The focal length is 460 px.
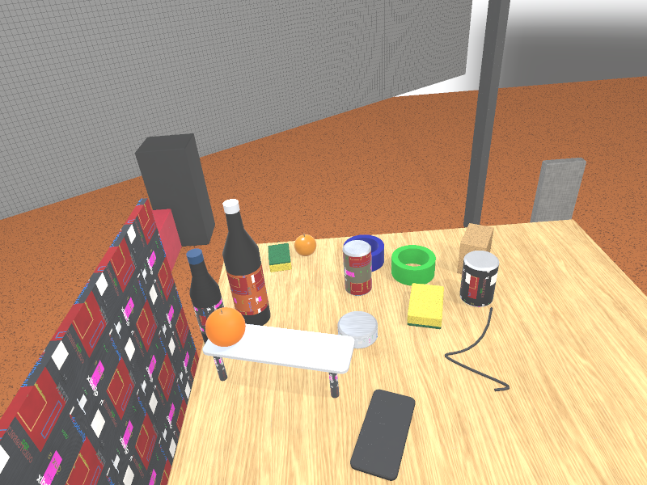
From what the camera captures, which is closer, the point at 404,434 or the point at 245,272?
the point at 404,434

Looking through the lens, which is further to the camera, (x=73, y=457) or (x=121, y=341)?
(x=121, y=341)

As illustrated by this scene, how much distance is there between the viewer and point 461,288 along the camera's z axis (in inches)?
41.29

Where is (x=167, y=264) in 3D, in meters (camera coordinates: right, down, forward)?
(-0.459, 0.066, 1.357)

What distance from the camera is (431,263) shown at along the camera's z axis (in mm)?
1108

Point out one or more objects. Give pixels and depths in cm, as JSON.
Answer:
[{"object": "sponge", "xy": [279, 257], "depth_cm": 120.6}, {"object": "can", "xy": [357, 267], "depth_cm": 104.9}, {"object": "bottle", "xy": [244, 269], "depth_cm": 94.3}]

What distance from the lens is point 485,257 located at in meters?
1.009

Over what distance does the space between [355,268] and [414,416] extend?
0.353m

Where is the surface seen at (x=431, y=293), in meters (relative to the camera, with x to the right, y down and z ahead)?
(0.244, 0.116, 1.040)

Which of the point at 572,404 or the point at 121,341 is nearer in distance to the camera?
the point at 572,404

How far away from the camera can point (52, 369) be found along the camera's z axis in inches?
30.46

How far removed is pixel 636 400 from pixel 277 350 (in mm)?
645

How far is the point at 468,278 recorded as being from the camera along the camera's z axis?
1.008 m

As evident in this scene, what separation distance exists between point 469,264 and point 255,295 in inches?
18.37

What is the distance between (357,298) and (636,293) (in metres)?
0.630

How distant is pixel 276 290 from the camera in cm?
113.9

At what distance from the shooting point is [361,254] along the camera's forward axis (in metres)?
1.033

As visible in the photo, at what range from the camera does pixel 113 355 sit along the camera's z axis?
3.237ft
